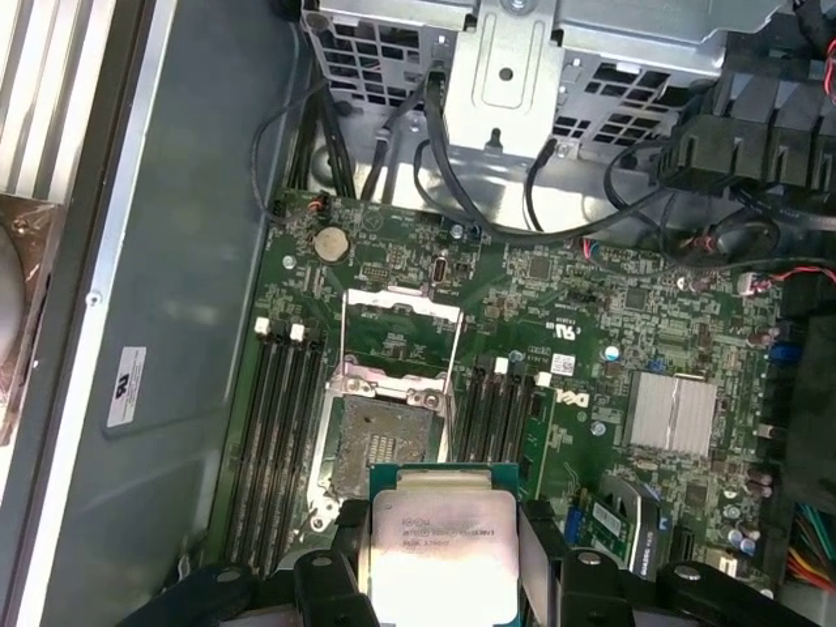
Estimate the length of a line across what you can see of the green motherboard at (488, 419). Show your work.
Actual span ≈ 29.9 cm
Edge pixels: (239, 374), (749, 466)
Span in pixels = √((749 − 239)² + (466 − 374)²) = 518 px
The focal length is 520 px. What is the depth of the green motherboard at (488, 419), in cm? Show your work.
Distance = focal length × actual span / span in pixels = 520 × 29.9 / 518 = 30.0 cm
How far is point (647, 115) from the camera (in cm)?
27.3
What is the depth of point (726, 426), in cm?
29.6
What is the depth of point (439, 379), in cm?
29.2
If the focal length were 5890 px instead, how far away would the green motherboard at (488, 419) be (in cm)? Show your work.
Distance = focal length × actual span / span in pixels = 5890 × 29.9 / 518 = 340.0 cm
